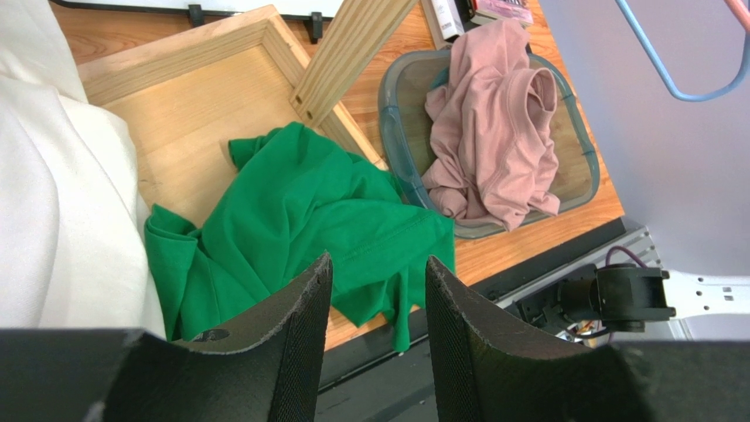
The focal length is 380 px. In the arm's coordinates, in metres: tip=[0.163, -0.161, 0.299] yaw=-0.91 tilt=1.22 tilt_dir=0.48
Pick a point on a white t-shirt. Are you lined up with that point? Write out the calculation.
White t-shirt: pixel (53, 176)
Going straight down, the gripper lands at: (257, 305)
Offset right in the image ≈ -0.148 m
Offset up in the image ≈ 0.059 m
Image right, in the arm's axes = (cos(yaw), sin(yaw)) = (cos(-0.91), sin(-0.91)) = (0.614, -0.790)
Image up, in the arm's axes = (-sin(yaw), cos(yaw)) = (0.790, 0.614)
Move = offset right × image right + offset up × image up = -0.148 × (0.614, -0.790) + 0.059 × (0.790, 0.614) = (-0.044, 0.153) m
Goal = tip + move = (0.163, -0.161) + (-0.044, 0.153) = (0.119, -0.008) m
Length of the move = √((-0.044)² + 0.153²) = 0.159 m
Lined up (within 0.02 m)? 0.159 ≥ 0.02, so no
